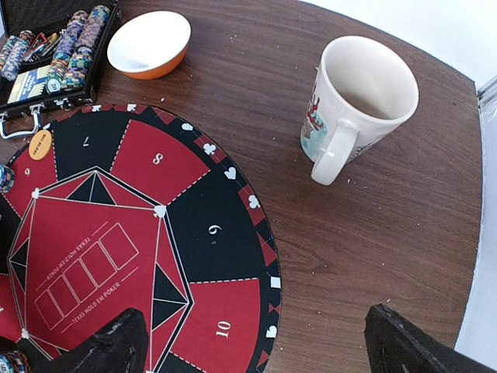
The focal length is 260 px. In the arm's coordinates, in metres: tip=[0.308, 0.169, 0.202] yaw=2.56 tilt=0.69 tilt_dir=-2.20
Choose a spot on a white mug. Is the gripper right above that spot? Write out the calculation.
White mug: at (365, 91)
Spot straight below the gripper: (248, 282)
Offset right in the picture: about 0.127 m
Offset up in the picture: about 0.195 m
Picture right, in the arm's axes = (cos(yaw), sin(yaw)) = (cos(2.56), sin(2.56)) = (-0.836, 0.549)
Picture up, in the arm's axes = (-sin(yaw), cos(yaw)) = (-0.549, -0.836)
Move = offset right * picture right + offset up * picture up = 0.127 * (-0.836, 0.549) + 0.195 * (-0.549, -0.836) = (-0.213, -0.093) m
Target = tip + move = (0.308, 0.169) + (-0.213, -0.093) = (0.095, 0.076) m
Distance to move = sqrt((-0.213)^2 + (-0.093)^2) = 0.232 m
Lined up (within 0.02 m)? 0.232 >= 0.02, so no
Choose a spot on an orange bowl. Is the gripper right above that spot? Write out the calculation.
Orange bowl: at (147, 48)
Spot straight below the gripper: (248, 282)
Offset right in the picture: about -0.146 m
Offset up in the picture: about 0.313 m
Picture right, in the arm's axes = (cos(yaw), sin(yaw)) = (cos(2.56), sin(2.56)) = (-0.836, 0.549)
Picture up, in the arm's axes = (-sin(yaw), cos(yaw)) = (-0.549, -0.836)
Move = offset right * picture right + offset up * picture up = -0.146 * (-0.836, 0.549) + 0.313 * (-0.549, -0.836) = (-0.050, -0.342) m
Target = tip + move = (0.308, 0.169) + (-0.050, -0.342) = (0.258, -0.173) m
Distance to move = sqrt((-0.050)^2 + (-0.342)^2) = 0.346 m
Lined up (within 0.02 m)? 0.346 >= 0.02, so no
